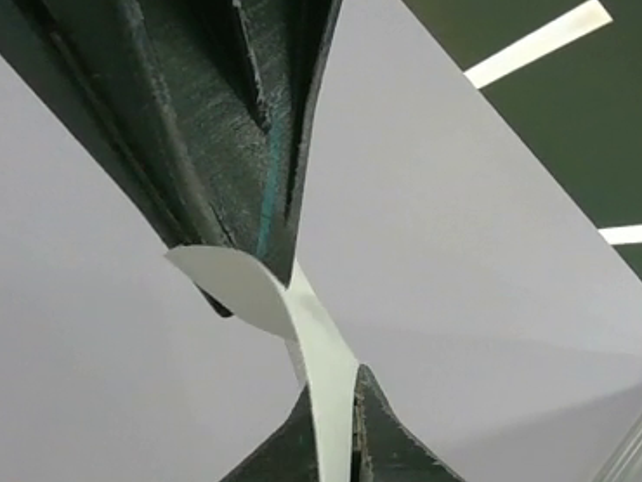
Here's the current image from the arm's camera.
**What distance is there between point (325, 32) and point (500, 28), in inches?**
around 45.4 inches

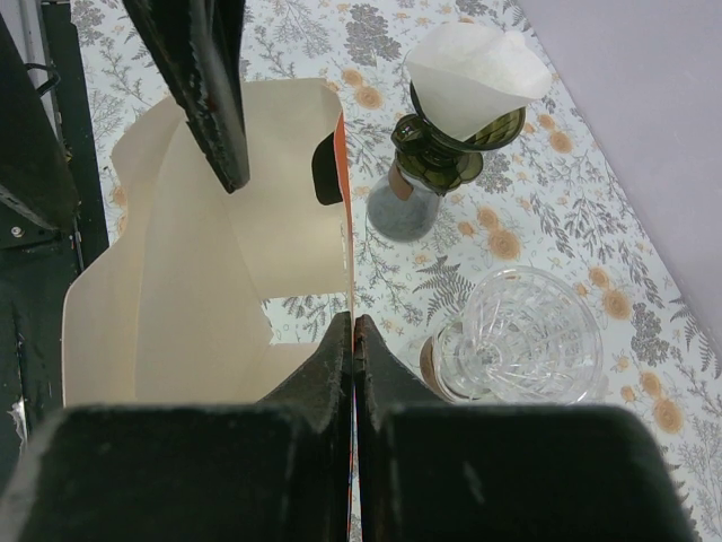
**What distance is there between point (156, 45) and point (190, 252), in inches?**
around 3.7 inches

